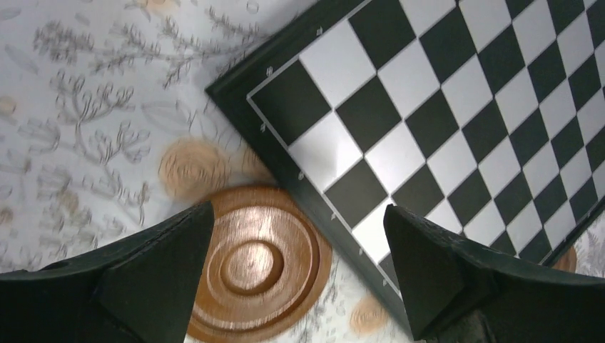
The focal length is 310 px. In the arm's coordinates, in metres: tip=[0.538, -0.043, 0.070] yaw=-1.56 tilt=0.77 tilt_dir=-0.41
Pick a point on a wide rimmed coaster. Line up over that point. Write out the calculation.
Wide rimmed coaster: pixel (265, 274)
Going straight down, the gripper lands at: (276, 194)
Offset right in the picture: about -0.006 m
Offset up in the picture: about -0.056 m
Picture right, in the arm's axes = (cos(yaw), sin(yaw)) = (cos(-1.56), sin(-1.56)) = (0.011, -1.000)
Picture up, in the arm's axes = (-sin(yaw), cos(yaw)) = (1.000, 0.011)
Move = offset right * picture right + offset up * picture up = -0.006 * (0.011, -1.000) + (-0.056) * (1.000, 0.011) = (-0.056, 0.005) m
New position = tip + move = (0.538, -0.043) + (-0.056, 0.005) = (0.482, -0.038) m
Length of the move = sqrt((-0.056)^2 + 0.005^2) = 0.056 m
Already lined up (within 0.02 m)? 0.056 >= 0.02, so no
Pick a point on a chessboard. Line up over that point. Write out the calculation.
Chessboard: pixel (421, 105)
Going straight down, the gripper lands at: (276, 194)
Offset right in the picture: about 0.096 m
Offset up in the picture: about 0.054 m
Picture right, in the arm's axes = (cos(yaw), sin(yaw)) = (cos(-1.56), sin(-1.56)) = (0.011, -1.000)
Picture up, in the arm's axes = (-sin(yaw), cos(yaw)) = (1.000, 0.011)
Move = offset right * picture right + offset up * picture up = 0.096 * (0.011, -1.000) + 0.054 * (1.000, 0.011) = (0.055, -0.095) m
New position = tip + move = (0.538, -0.043) + (0.055, -0.095) = (0.593, -0.138) m
Length of the move = sqrt(0.055^2 + (-0.095)^2) = 0.110 m
Already lined up (within 0.02 m)? 0.110 >= 0.02, so no
